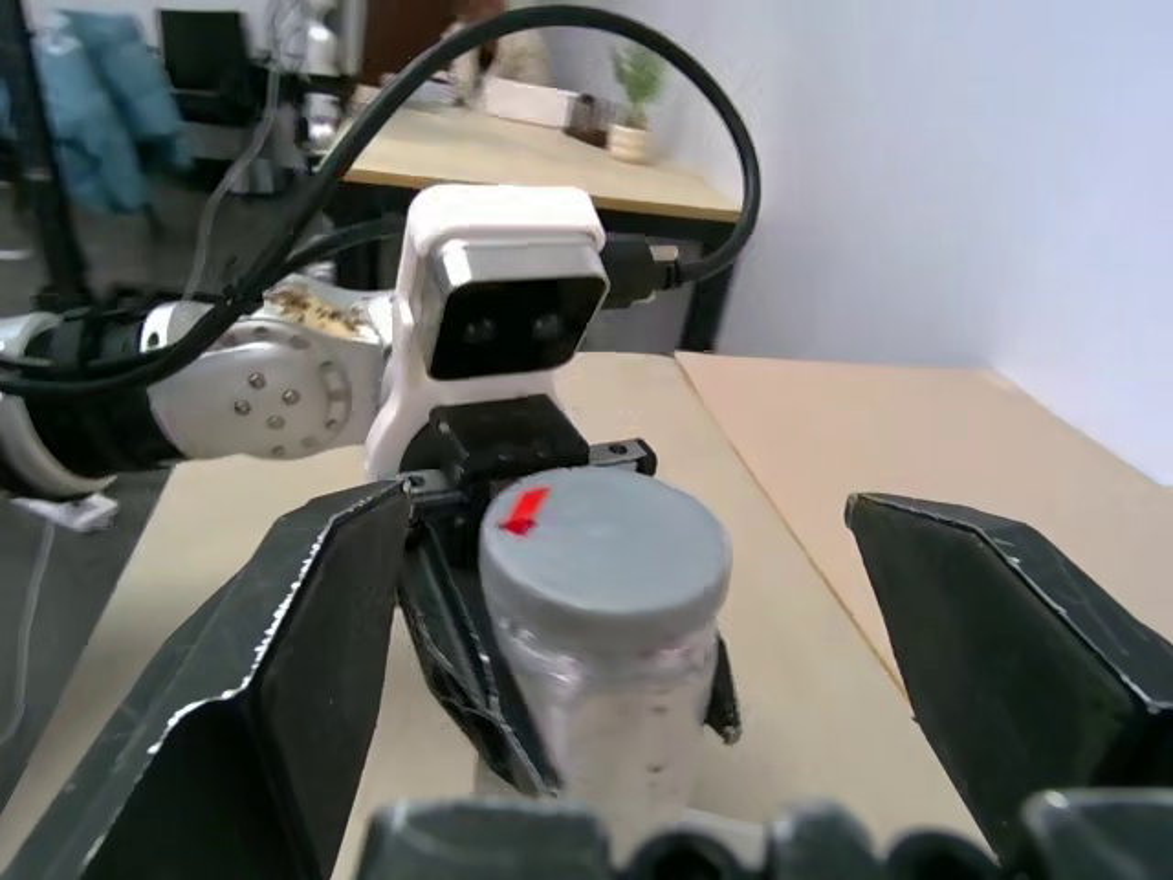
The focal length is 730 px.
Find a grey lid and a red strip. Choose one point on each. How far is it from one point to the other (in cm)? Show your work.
Grey lid: pixel (620, 563), depth ≈ 13.5 cm
Red strip: pixel (523, 517), depth ≈ 14.5 cm
Gap in the image plane ≈ 2.0 cm
Depth gap = 14.5 - 13.5 = 1.0 cm
Total distance = sqrt(gap in the image plane^2 + depth gap^2) = sqrt(2.0^2 + 1.0^2) = 2.2 cm
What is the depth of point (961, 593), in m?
0.08
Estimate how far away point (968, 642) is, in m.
0.08
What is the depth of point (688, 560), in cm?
13.8
